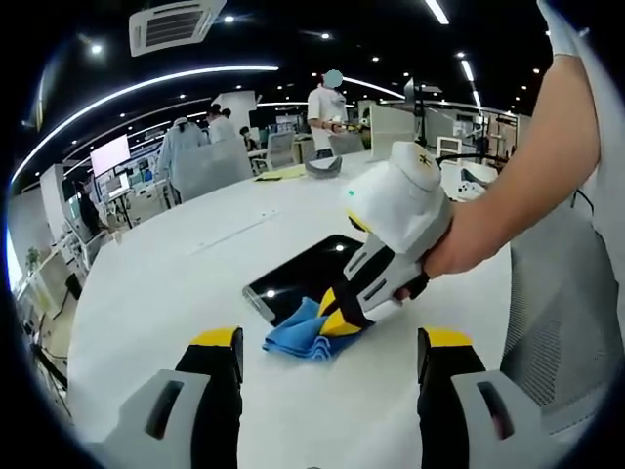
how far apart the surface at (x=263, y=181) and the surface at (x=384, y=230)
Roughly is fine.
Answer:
~93cm
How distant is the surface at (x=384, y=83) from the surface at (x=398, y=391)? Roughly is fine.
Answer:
~656cm
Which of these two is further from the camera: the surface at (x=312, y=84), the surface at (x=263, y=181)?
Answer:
the surface at (x=312, y=84)
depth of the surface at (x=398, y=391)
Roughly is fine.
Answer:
~16cm
